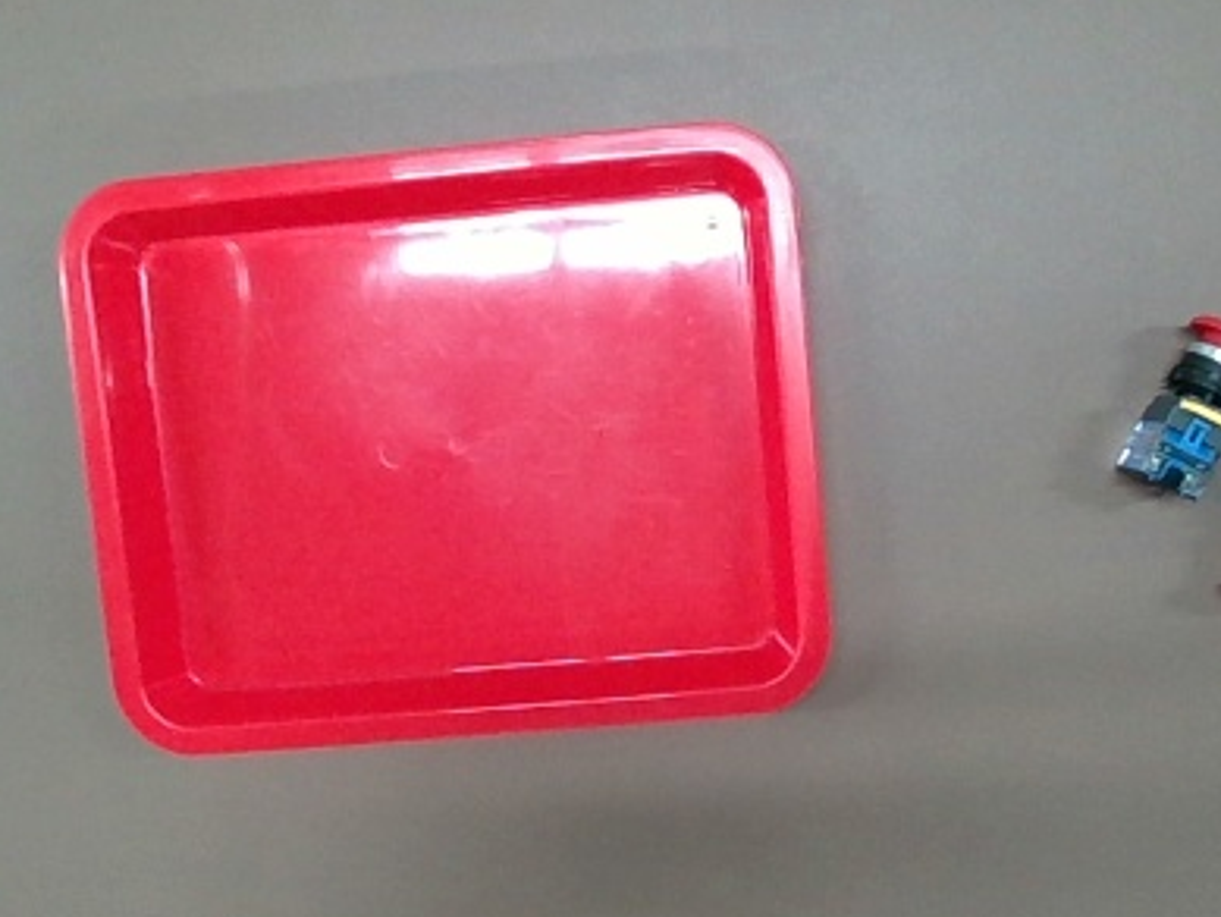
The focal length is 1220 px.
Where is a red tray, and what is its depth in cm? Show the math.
Position in the image: (447, 425)
Edge pixels: (88, 475), (811, 411)
Span in pixels = √((811 - 88)² + (475 - 411)²) = 726 px
Real span ≈ 33.2 cm
Depth = focal length × real span / span in pixels = 1220 × 33.2 / 726 = 55.8 cm
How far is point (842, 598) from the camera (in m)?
0.575
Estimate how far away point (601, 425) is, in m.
0.572
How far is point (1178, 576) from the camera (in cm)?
56.9
